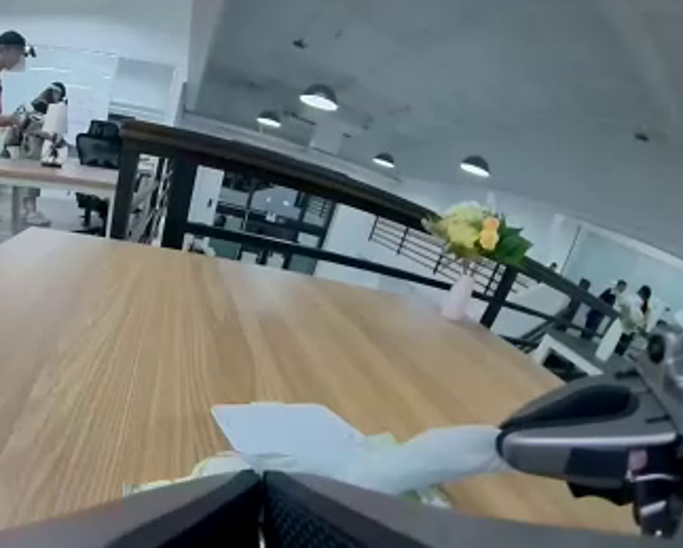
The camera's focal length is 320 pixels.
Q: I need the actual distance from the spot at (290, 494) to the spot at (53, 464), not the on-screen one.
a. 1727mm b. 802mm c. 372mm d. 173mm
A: d
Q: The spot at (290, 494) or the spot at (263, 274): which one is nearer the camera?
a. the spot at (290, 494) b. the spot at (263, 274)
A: a
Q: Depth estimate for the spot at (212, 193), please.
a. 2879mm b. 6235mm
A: b
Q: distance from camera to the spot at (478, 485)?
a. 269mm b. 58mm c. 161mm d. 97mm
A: a
